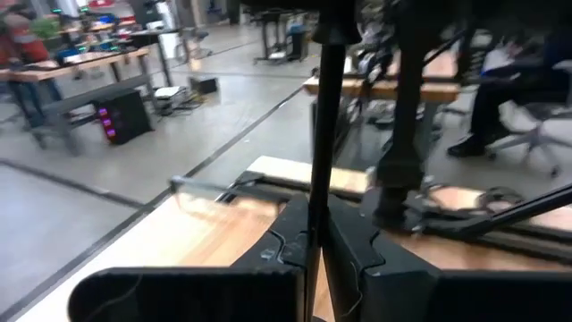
Q1. please estimate depth for the thin black stem at (x=323, y=134)
Say it as you would aloud.
A1. Eight centimetres.

Q2. the depth at the spot at pixel (x=121, y=113)? Say it as you would aloud.
A2. Three hundred two centimetres.

Q3. How far is the spot at pixel (x=92, y=131) from me, looking through this camera? Say it as you would aloud.
A3. Three hundred forty-seven centimetres.

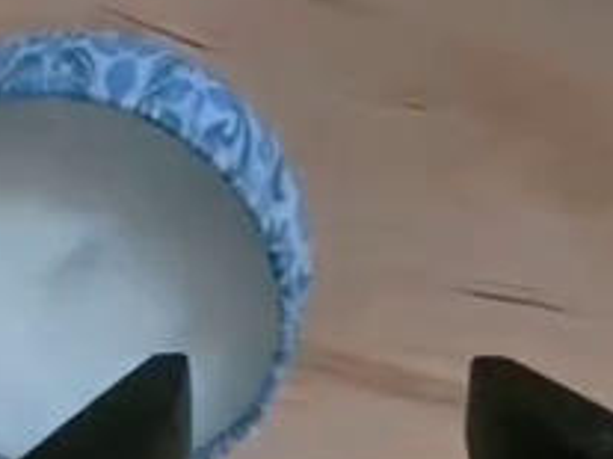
Q4. please estimate depth for the spot at pixel (x=558, y=137)
Say it as you would aloud.
A4. Fifteen centimetres.

Q5. the depth at the spot at pixel (x=353, y=167)? Say it as you would aloud.
A5. Fifteen centimetres.

Q6. How far is the blue patterned candle tin at (x=66, y=256) from me, looking through this camera? Say it as you would aloud.
A6. Twelve centimetres.

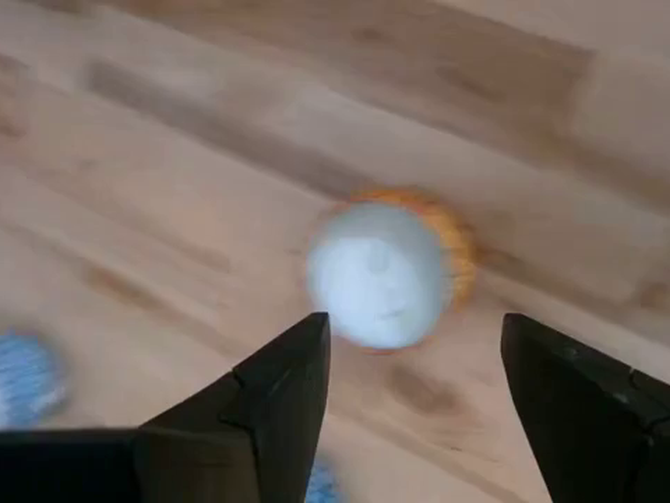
Q7. please estimate depth for the orange tealight cup at (x=394, y=271)
Say it as you would aloud.
A7. Sixteen centimetres.

Q8. the depth at the spot at pixel (x=367, y=369)? Say it as you would aloud.
A8. Twenty-one centimetres.

Q9. How far is the spot at pixel (x=261, y=194) from me, looking through this camera? Say it as you would aloud.
A9. Twenty-one centimetres.

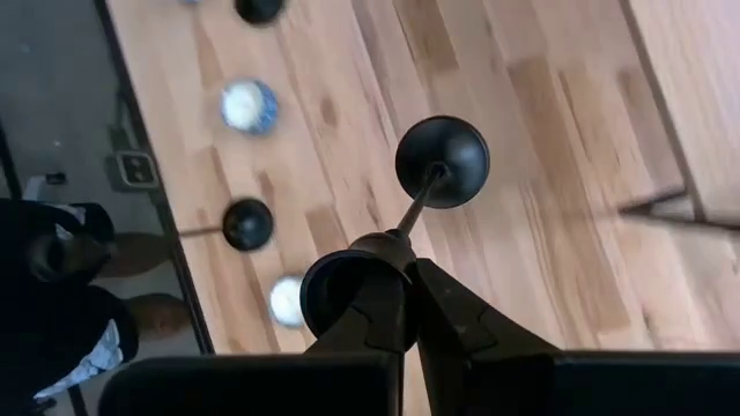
Q10. please estimate depth for the spot at pixel (x=718, y=259)
Say it as you would aloud.
A10. Thirty-six centimetres.

Q11. the depth at the spot at pixel (x=237, y=118)? Say it as you would aloud.
A11. Forty-three centimetres.

Q12. How far is the spot at pixel (x=356, y=140) from me, looking through this camera? Say it as you would aloud.
A12. Forty-three centimetres.

